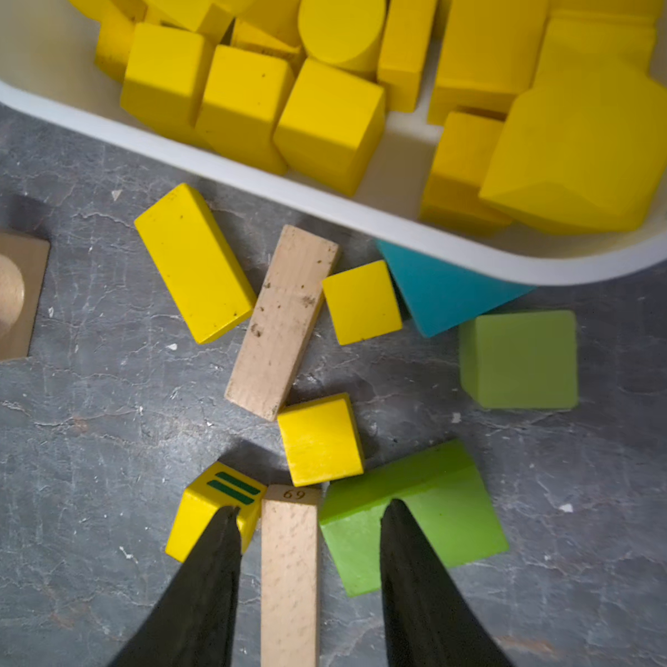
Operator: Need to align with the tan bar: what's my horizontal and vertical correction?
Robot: 0.01m left; 0.07m down
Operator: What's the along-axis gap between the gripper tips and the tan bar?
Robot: 0.04m
